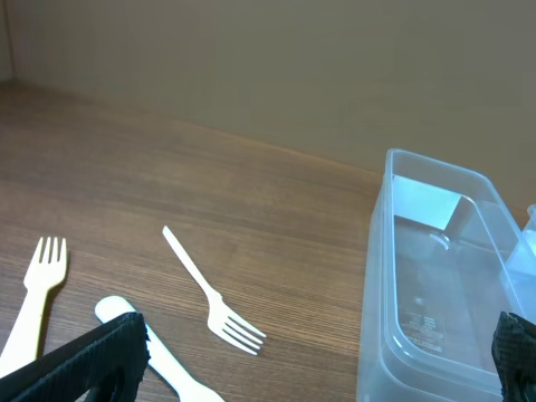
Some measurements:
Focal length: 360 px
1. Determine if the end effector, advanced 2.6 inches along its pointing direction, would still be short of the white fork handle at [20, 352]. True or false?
True
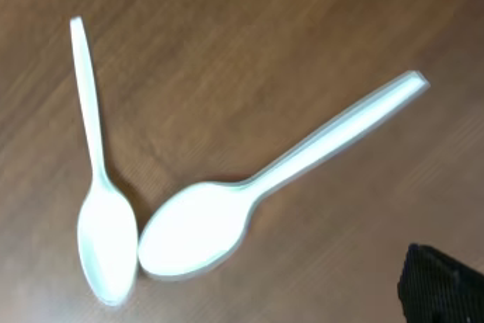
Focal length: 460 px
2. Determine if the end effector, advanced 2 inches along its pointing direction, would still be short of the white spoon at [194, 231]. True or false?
True
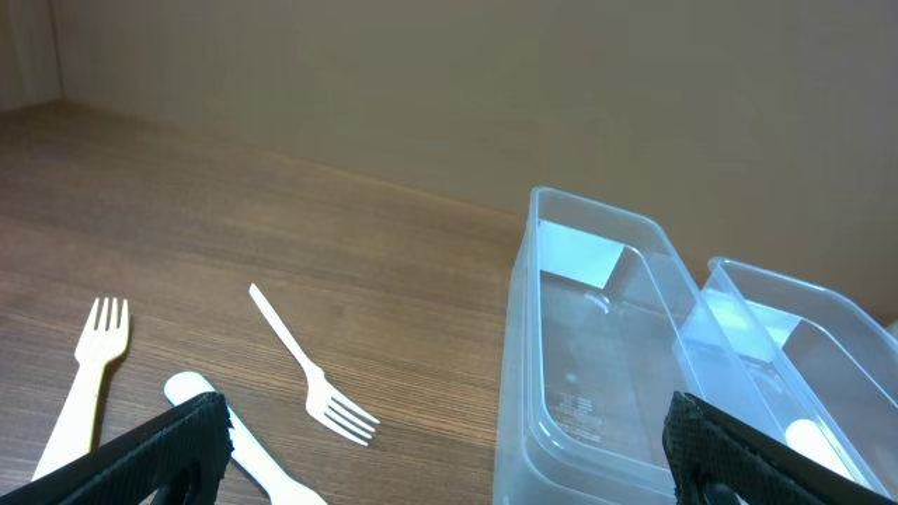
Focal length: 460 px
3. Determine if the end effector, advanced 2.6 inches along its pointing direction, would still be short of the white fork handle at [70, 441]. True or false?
True
